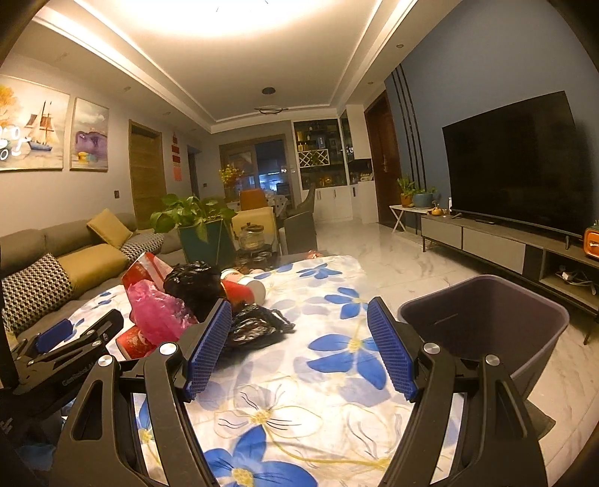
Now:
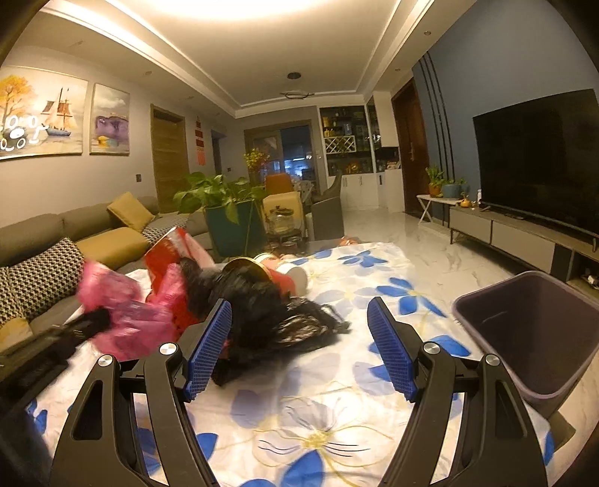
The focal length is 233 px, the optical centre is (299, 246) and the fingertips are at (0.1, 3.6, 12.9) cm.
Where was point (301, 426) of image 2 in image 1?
[250, 407]
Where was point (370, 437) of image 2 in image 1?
[302, 415]
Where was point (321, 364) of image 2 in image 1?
[269, 358]
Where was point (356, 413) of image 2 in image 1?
[293, 396]
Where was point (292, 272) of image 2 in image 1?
[252, 285]
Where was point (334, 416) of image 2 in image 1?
[276, 398]
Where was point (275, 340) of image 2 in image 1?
[232, 339]
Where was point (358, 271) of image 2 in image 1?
[312, 282]
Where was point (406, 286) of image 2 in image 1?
[352, 294]
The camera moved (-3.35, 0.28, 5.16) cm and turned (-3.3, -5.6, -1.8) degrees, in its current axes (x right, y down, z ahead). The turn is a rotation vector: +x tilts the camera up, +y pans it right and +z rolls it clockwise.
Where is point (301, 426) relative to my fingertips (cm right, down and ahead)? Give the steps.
In image 1: (250, 407)
Lens distortion: too large to triangulate
Depth by eye ≈ 13.4 cm
Right of the camera ≈ 0.1 cm
Down from the camera ≈ 13.4 cm
From the fingertips = (right, down, depth) - fingertips = (0.1, 13.4, 13.4) - (0.1, 3.6, 12.9) = (0.0, 9.8, 0.5) cm
If I closed now, would that point be between the fingertips? no
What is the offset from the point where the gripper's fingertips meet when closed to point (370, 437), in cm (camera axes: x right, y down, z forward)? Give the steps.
In image 1: (302, 415)
Lens distortion: too large to triangulate
Depth by eye ≈ 11.1 cm
Right of the camera ≈ 4.8 cm
Down from the camera ≈ 12.9 cm
From the fingertips = (right, down, depth) - fingertips = (4.8, 12.9, 11.1) - (0.1, 3.6, 12.9) = (4.7, 9.3, -1.8) cm
If I closed now, would that point be between the fingertips? no
